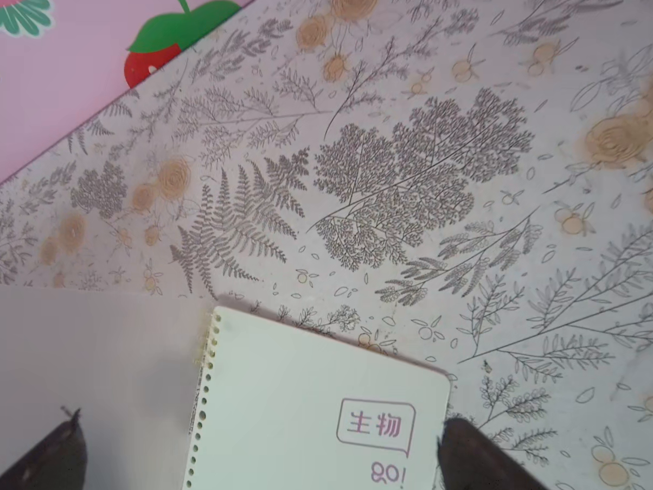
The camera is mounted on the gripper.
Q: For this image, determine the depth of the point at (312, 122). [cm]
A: It's about 30.8 centimeters away.
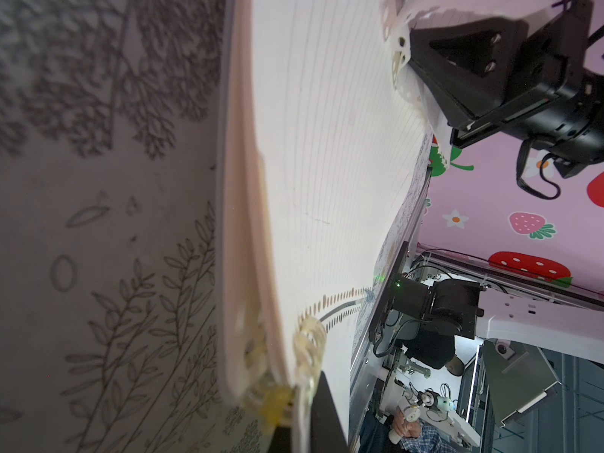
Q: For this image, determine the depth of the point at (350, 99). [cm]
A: It's about 10.1 centimeters away.
